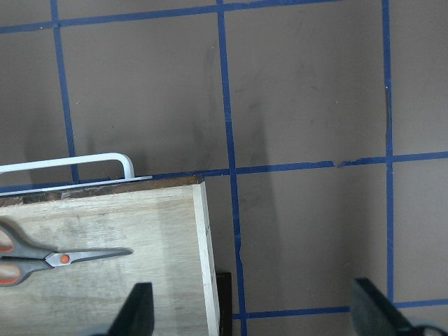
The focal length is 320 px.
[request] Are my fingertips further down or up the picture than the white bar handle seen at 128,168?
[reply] down
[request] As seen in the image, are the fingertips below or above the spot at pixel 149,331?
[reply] above
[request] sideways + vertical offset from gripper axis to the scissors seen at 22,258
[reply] left 26.5 centimeters, then down 7.6 centimeters
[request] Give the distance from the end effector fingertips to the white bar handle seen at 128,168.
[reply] around 24.3 centimeters
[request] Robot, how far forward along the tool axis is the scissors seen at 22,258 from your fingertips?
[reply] around 23.6 centimeters
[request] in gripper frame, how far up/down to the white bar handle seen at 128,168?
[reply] up 3.9 centimeters
